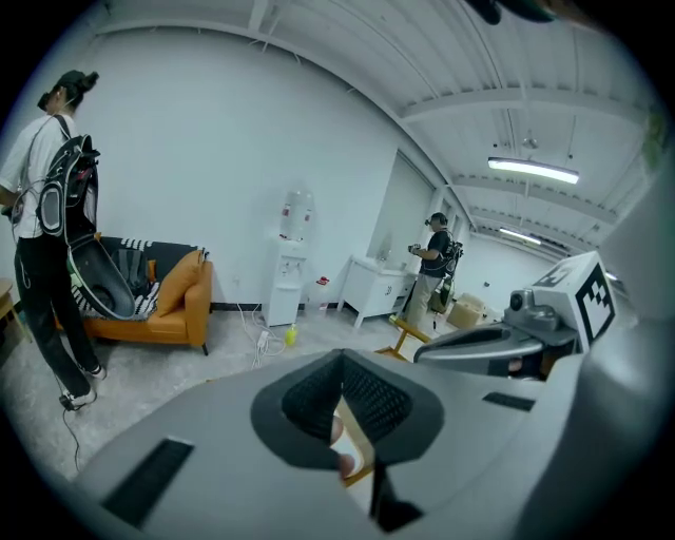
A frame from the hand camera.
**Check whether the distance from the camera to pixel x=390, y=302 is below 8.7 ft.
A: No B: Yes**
B

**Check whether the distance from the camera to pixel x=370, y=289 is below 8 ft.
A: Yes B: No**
A

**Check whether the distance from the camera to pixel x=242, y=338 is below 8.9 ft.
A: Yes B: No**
A

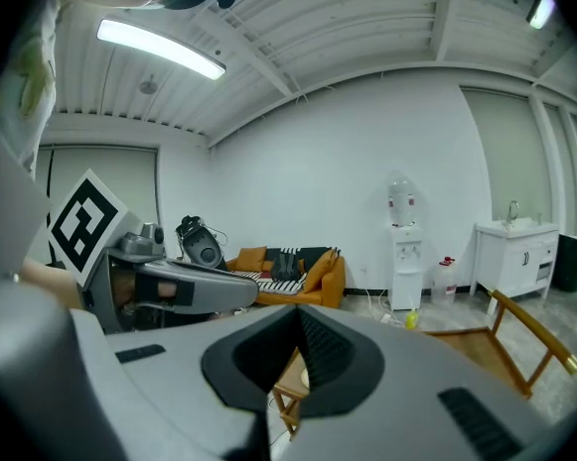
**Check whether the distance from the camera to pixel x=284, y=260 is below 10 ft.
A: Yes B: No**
A

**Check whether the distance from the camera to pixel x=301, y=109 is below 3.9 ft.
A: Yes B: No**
B

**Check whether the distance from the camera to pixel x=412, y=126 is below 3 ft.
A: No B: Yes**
A

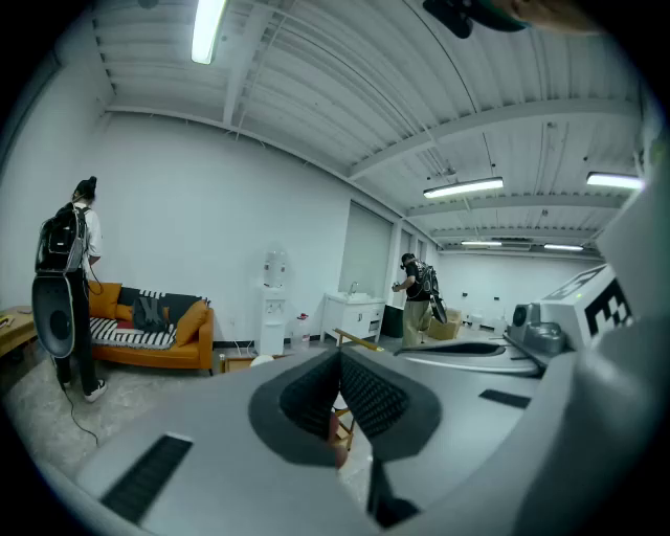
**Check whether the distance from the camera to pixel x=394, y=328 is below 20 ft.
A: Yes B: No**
A

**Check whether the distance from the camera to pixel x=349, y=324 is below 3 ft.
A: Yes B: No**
B

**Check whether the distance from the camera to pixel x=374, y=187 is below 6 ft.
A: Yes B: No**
B

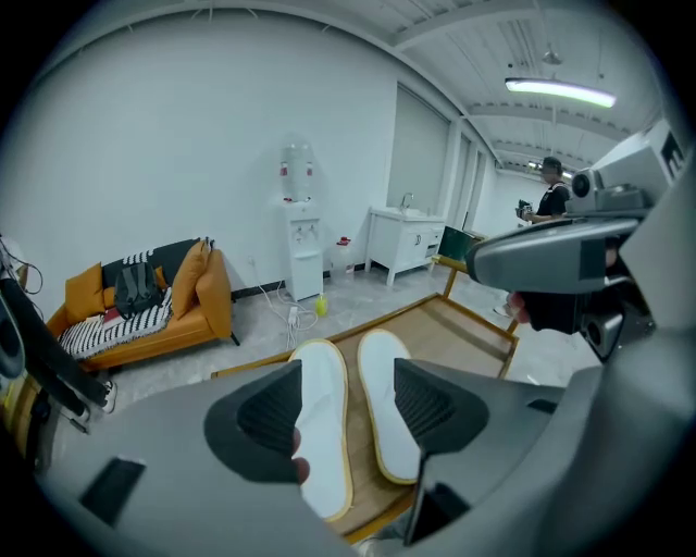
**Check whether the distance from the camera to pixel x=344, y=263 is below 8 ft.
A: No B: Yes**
B

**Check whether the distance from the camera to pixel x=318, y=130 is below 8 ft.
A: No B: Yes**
B

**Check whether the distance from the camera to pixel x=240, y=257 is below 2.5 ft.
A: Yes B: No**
B

